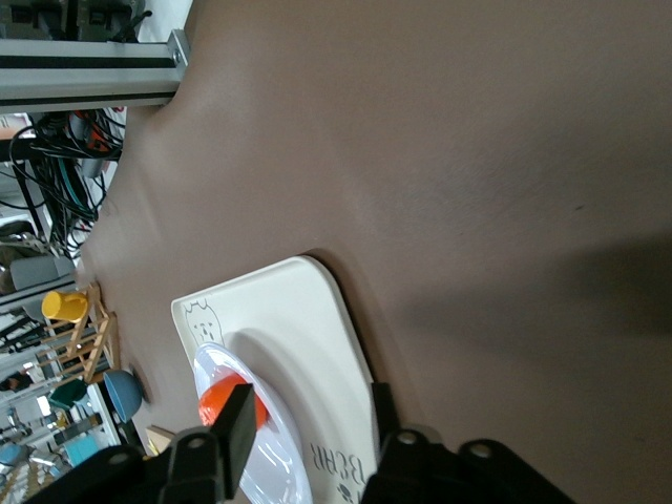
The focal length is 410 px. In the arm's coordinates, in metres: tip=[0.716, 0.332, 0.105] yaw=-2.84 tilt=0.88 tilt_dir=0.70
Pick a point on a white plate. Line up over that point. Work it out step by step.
White plate: at (274, 478)
Going straight down, the gripper lands at: (457, 306)
Offset right in the picture ~ -0.209 m
Offset up in the picture ~ -0.334 m
Picture right, in the arm's axes = (cos(yaw), sin(yaw)) = (cos(-2.84), sin(-2.84)) = (-0.955, -0.297)
Picture up, in the arm's axes = (-sin(yaw), cos(yaw)) = (0.297, -0.955)
Move = offset right * picture right + offset up * picture up = -0.209 * (-0.955, -0.297) + (-0.334) * (0.297, -0.955) = (0.100, 0.381) m
Goal = tip + move = (0.716, 0.332) + (0.100, 0.381) = (0.816, 0.713) m
Length of the move = sqrt(0.100**2 + 0.381**2) = 0.394 m
Lined up before moving (within 0.02 m)? 0.394 >= 0.02, so no
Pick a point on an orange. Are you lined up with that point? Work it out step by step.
Orange: at (213, 399)
Going straight down, the gripper lands at: (457, 306)
Offset right in the picture ~ -0.227 m
Offset up in the picture ~ -0.188 m
Picture right, in the arm's axes = (cos(yaw), sin(yaw)) = (cos(-2.84), sin(-2.84)) = (-0.955, -0.297)
Picture up, in the arm's axes = (-sin(yaw), cos(yaw)) = (0.297, -0.955)
Move = offset right * picture right + offset up * picture up = -0.227 * (-0.955, -0.297) + (-0.188) * (0.297, -0.955) = (0.161, 0.247) m
Goal = tip + move = (0.716, 0.332) + (0.161, 0.247) = (0.877, 0.579) m
Length of the move = sqrt(0.161**2 + 0.247**2) = 0.295 m
Lined up (within 0.02 m)? 0.295 >= 0.02, so no
